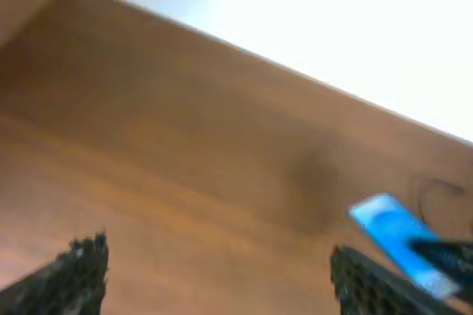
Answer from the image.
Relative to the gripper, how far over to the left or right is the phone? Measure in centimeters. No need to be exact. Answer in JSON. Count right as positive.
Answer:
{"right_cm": 24}
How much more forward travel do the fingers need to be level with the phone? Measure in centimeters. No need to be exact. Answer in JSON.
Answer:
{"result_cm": 25}
